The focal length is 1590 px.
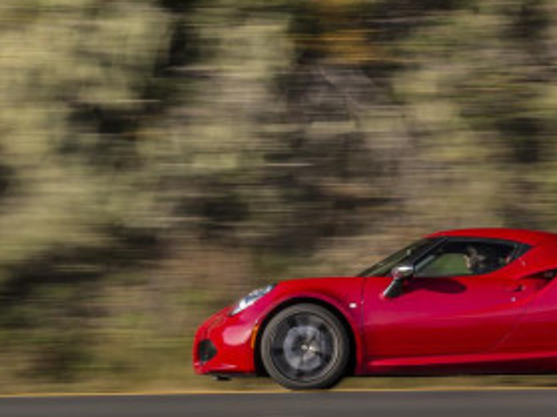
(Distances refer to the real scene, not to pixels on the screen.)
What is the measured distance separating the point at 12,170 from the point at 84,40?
59.0 inches

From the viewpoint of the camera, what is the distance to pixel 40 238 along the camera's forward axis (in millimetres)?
15463

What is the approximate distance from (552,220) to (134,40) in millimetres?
4501

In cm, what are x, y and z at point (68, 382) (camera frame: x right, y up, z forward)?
(-186, -154, 1431)

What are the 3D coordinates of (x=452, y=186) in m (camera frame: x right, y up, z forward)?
(1.75, 0.22, 16.00)

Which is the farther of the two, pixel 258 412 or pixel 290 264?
pixel 290 264

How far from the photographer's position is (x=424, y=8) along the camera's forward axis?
1633cm

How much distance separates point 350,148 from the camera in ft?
54.2

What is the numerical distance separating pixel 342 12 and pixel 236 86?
148cm

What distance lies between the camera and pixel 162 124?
1614cm

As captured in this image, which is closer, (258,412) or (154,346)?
(258,412)

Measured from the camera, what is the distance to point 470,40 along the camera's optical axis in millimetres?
15953

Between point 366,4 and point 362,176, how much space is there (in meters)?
1.79

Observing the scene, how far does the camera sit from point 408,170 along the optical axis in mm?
16322

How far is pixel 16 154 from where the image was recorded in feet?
51.7

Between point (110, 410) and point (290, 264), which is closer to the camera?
point (110, 410)

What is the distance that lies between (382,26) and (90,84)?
10.1 ft

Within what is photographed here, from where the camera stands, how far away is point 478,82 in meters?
15.8

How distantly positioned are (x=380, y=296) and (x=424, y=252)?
0.47 meters

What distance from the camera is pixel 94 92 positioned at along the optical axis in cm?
1580

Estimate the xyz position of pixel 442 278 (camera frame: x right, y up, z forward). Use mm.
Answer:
(1170, -500, 11337)
